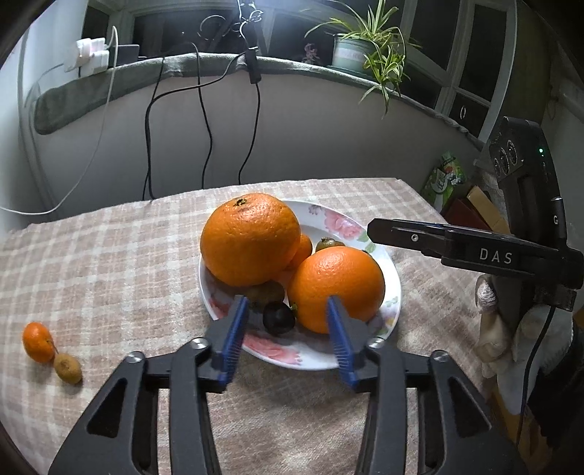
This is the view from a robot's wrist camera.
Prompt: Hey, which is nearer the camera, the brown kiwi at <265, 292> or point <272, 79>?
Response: The brown kiwi at <265, 292>

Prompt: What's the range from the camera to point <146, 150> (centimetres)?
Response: 33.1 centimetres

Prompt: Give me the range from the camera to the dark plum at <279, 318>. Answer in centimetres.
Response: 14.9 centimetres

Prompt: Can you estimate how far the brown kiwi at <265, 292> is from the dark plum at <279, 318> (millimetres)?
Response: 27 millimetres

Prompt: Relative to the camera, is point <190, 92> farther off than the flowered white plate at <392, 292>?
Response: Yes

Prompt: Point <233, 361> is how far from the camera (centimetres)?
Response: 7.7 centimetres

